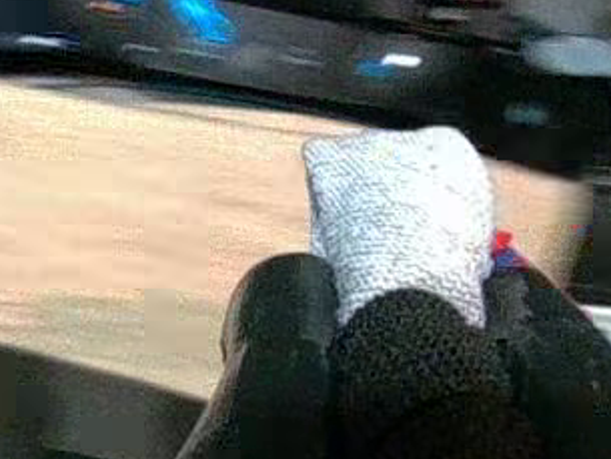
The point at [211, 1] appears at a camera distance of 26.2 inches.
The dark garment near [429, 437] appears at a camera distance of 2.5 inches.
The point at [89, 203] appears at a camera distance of 12.5 inches.
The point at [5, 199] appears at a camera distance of 12.5 inches.
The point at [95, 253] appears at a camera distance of 12.7 inches.
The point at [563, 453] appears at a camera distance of 2.5 inches.
